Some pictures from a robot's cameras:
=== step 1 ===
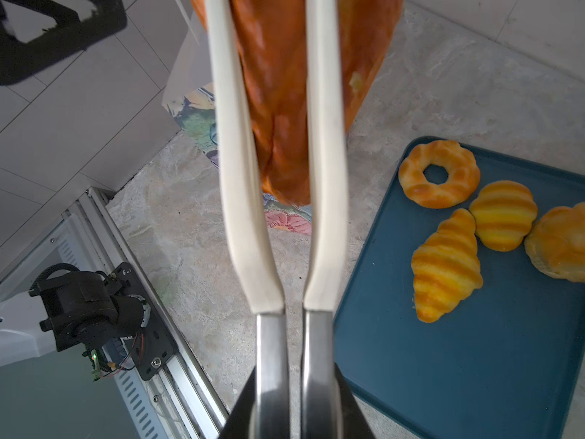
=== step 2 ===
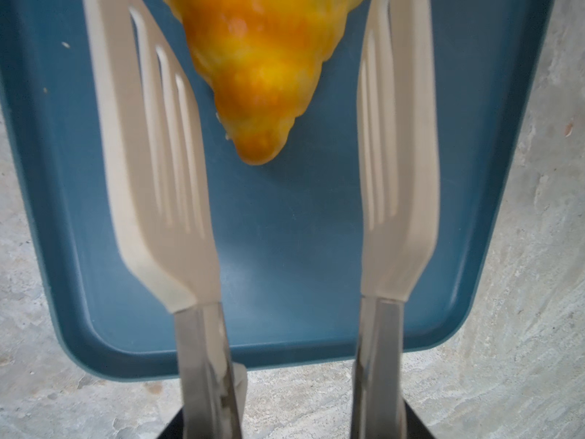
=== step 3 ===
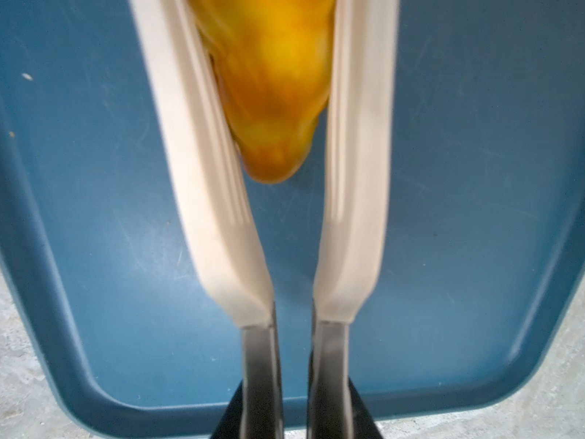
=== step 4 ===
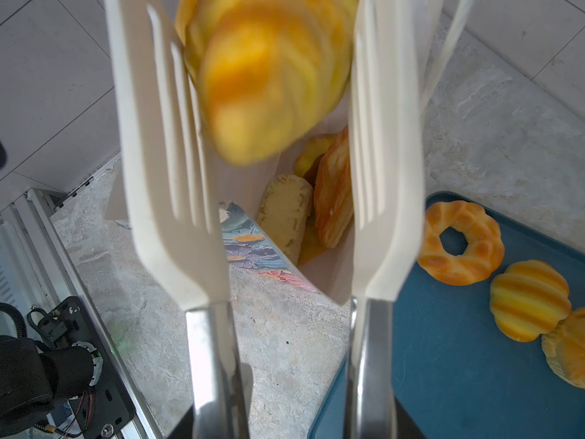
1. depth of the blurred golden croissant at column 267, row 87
7.9 centimeters, roughly.
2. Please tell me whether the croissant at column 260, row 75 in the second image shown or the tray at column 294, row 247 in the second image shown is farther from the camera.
The tray is the more distant one.
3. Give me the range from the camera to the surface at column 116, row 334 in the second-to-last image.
About 12.0 centimeters.
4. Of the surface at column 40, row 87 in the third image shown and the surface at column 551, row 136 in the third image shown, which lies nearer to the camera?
That would be the surface at column 40, row 87 in the third image shown.
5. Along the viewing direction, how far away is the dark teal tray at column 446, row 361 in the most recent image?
Roughly 29.8 centimeters.
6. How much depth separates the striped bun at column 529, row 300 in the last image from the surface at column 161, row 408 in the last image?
About 6.2 centimeters.
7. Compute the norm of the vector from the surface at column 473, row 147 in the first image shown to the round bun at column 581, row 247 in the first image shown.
It comes to 17.5 centimeters.
